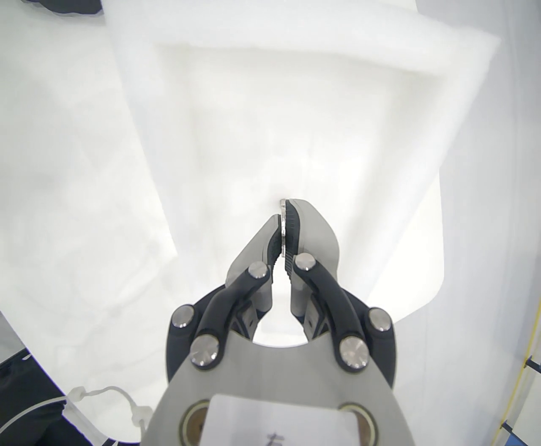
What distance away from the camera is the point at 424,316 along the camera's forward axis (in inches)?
54.76

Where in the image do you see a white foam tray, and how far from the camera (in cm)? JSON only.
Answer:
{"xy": [296, 31], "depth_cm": 21.6}

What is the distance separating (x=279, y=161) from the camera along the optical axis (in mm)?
237

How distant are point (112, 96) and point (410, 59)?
0.361m

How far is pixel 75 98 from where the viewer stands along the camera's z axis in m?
0.170

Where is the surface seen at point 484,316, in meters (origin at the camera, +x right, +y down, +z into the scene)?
(1.832, 0.897, 1.676)

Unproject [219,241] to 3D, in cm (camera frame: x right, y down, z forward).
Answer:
(-6.5, 3.0, 23.6)

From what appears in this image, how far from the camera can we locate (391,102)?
0.874ft

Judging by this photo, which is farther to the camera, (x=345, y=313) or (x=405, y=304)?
(x=405, y=304)

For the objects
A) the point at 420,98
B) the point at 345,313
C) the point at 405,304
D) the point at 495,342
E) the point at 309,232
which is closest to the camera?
the point at 345,313

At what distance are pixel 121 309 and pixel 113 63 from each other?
0.833 ft

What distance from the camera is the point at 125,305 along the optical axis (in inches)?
8.55

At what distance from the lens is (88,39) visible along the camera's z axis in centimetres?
16.3

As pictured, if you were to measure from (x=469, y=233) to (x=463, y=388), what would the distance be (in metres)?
1.745

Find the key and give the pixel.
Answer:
(282, 217)

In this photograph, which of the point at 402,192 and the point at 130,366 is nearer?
the point at 130,366

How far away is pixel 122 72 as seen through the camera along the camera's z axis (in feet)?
0.583

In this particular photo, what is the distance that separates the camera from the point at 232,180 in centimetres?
22.8

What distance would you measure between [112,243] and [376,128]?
346 millimetres
